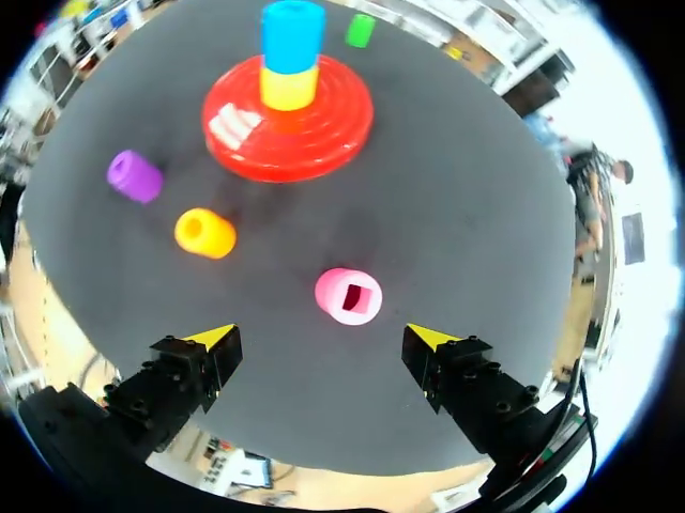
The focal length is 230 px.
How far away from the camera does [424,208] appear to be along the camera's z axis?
0.211 metres

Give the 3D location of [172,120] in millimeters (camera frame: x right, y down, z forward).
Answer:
(-176, -146, 177)

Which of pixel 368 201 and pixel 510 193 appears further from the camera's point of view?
pixel 510 193

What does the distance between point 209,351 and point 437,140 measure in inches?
11.30

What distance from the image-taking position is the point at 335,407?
180 millimetres

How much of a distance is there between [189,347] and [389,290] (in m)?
0.167

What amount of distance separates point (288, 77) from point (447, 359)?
0.659 feet

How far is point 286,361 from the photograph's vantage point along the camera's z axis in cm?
17.8

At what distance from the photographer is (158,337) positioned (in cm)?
15.9

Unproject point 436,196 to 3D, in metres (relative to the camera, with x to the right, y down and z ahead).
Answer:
(0.112, -0.056, 0.215)

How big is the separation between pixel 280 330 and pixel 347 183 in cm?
14.3

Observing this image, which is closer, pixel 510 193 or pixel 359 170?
pixel 359 170

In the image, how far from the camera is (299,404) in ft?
0.575

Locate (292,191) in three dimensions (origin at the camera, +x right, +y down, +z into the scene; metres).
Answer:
(-0.032, -0.051, 0.192)

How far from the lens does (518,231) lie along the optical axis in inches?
9.31

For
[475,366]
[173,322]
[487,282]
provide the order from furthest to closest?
[487,282] > [173,322] > [475,366]

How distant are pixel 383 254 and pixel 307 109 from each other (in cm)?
15.1

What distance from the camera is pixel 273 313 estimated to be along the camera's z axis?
181 millimetres

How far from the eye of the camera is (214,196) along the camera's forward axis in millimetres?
181

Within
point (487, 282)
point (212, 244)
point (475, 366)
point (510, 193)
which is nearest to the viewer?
point (475, 366)

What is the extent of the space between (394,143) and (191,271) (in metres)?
0.235

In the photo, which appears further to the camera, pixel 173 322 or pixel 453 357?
pixel 173 322

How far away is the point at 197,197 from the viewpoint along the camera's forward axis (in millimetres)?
178
